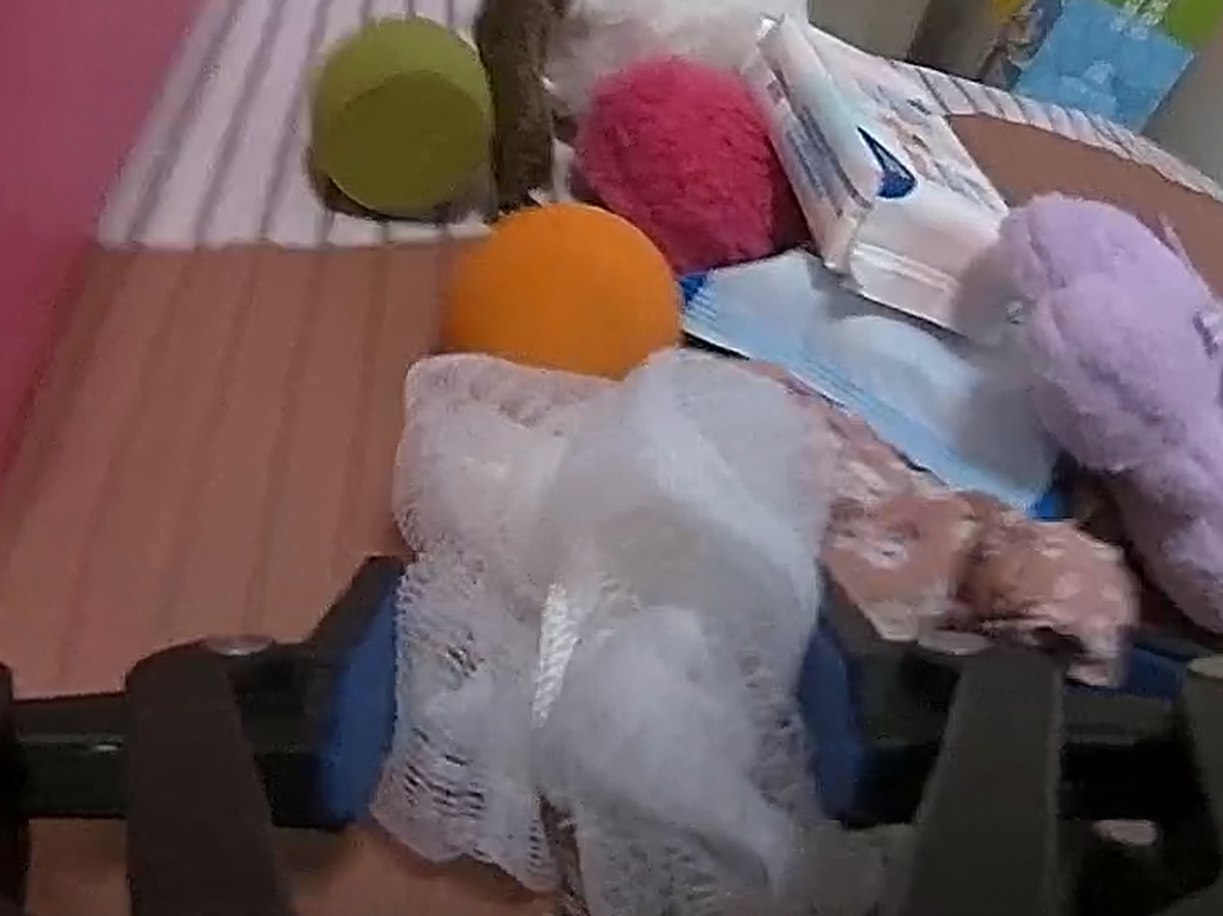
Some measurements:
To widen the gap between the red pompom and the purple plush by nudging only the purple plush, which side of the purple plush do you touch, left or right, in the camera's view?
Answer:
left
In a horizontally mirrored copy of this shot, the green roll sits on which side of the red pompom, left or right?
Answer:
right
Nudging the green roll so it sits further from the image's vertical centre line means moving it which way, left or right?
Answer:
left
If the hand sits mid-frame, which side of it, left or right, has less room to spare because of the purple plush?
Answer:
right
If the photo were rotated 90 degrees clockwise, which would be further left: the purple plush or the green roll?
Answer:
the purple plush
